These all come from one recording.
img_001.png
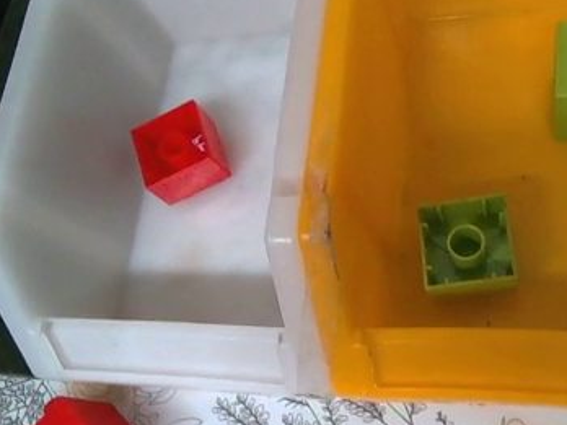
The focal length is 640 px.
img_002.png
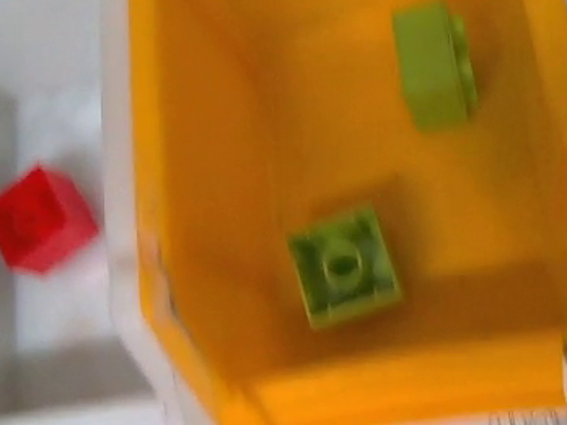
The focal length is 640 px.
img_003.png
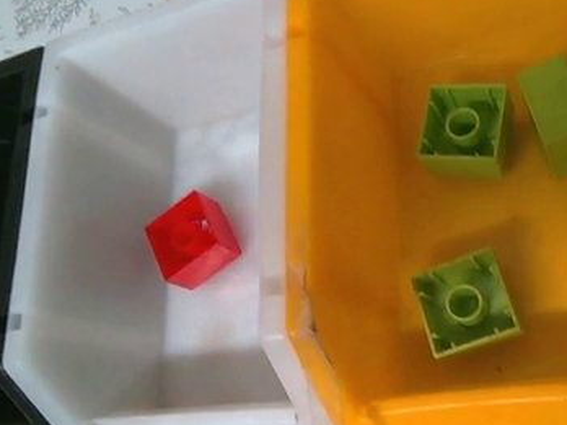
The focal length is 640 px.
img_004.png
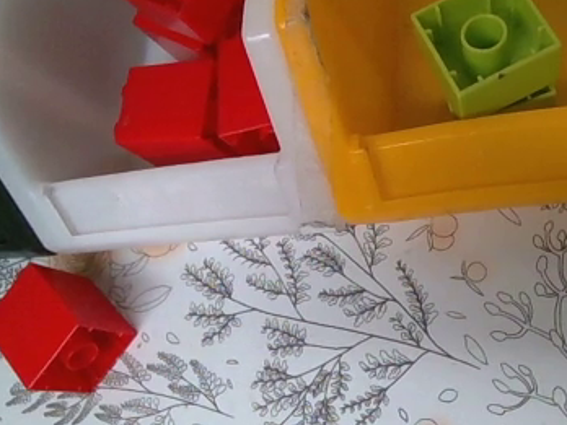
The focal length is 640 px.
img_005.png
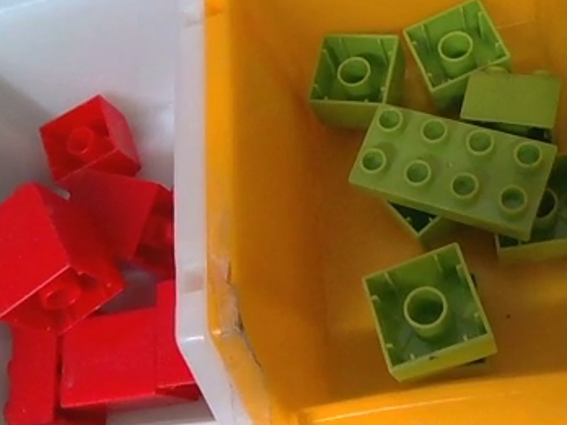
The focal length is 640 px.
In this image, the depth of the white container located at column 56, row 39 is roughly 26.0 centimetres.
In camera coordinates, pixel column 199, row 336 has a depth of 17.4 centimetres.
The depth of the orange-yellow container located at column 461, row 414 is 17.5 centimetres.
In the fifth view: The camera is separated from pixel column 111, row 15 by 24.7 centimetres.
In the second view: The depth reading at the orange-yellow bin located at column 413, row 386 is 17.9 centimetres.
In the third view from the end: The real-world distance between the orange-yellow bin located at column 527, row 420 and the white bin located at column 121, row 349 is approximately 17.7 centimetres.
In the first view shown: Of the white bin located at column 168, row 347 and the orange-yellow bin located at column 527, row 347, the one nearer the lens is the orange-yellow bin.
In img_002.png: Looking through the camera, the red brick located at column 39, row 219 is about 26.4 centimetres away.
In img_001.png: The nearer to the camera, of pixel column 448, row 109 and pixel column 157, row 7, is pixel column 448, row 109.
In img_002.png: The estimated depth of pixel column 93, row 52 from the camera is 28.3 centimetres.
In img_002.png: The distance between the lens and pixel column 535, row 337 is 16.7 centimetres.
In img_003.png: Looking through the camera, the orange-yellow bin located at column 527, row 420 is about 18.4 centimetres away.
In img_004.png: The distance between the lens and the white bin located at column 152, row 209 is 22.7 centimetres.
